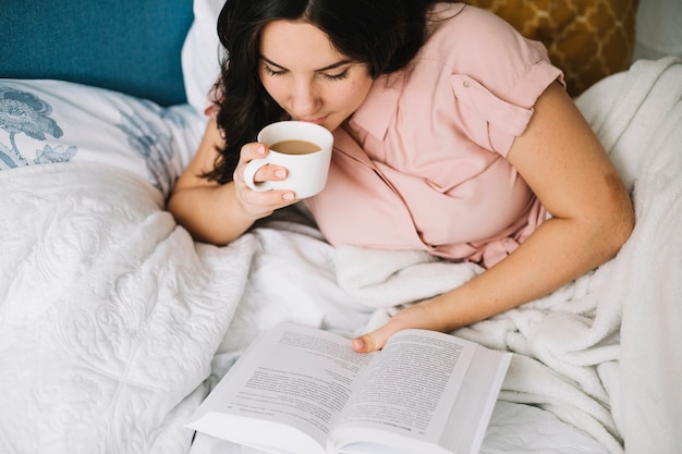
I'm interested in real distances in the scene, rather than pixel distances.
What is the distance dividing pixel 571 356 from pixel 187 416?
0.63 metres

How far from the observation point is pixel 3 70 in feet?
4.24

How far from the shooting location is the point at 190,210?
137 centimetres

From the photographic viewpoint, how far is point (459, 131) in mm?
1190

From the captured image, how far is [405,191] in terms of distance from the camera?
49.6 inches

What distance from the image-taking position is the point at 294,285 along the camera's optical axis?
124 centimetres

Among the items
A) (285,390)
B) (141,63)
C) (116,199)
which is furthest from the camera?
(141,63)

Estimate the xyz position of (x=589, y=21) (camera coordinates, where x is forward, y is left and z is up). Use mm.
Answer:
(1439, -549, 454)

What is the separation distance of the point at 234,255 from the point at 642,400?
751mm

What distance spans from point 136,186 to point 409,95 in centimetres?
57

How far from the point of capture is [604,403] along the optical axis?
3.43 ft

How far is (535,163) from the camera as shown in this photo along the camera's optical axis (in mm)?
1111

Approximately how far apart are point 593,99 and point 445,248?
1.38ft

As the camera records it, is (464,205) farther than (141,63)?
No

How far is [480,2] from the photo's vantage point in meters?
1.45

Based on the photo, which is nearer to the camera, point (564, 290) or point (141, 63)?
point (564, 290)

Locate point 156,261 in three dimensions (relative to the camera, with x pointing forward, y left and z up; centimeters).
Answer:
(115, 33, -6)

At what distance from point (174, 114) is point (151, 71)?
11cm

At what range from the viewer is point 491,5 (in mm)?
1454

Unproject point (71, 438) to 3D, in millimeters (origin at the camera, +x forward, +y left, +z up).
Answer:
(902, 373, -292)

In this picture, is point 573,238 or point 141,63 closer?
point 573,238

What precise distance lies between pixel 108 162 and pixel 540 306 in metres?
0.87

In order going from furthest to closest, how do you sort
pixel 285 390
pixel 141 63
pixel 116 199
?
pixel 141 63 → pixel 116 199 → pixel 285 390
